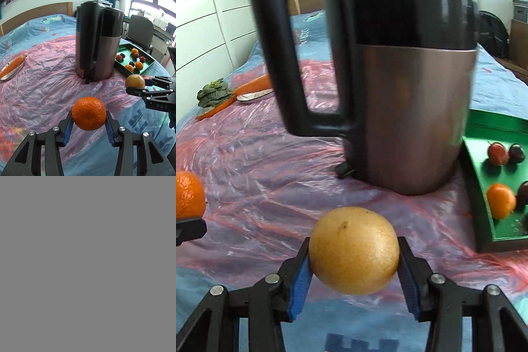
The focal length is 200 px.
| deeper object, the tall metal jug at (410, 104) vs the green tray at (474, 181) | the green tray |
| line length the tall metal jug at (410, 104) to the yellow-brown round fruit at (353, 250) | 11.3 centimeters |
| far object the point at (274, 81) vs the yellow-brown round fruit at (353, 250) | the point at (274, 81) |
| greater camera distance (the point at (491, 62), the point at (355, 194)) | the point at (491, 62) |
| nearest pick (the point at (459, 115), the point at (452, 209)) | the point at (459, 115) |
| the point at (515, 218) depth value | 16.3 centimeters |
